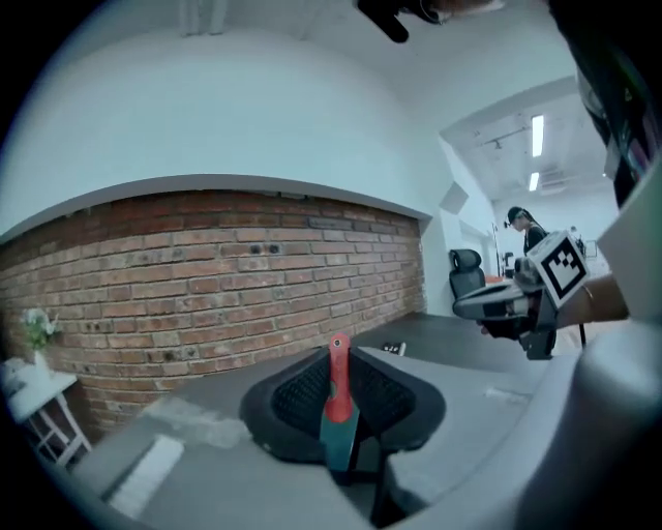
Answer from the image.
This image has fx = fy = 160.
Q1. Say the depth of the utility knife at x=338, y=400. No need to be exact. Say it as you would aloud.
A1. nine centimetres

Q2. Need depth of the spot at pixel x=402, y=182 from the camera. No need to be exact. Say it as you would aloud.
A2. eighty-four centimetres

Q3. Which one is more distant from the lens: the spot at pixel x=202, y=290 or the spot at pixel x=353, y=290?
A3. the spot at pixel x=353, y=290

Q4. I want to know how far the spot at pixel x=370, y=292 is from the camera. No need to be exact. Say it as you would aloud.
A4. eighty-two centimetres

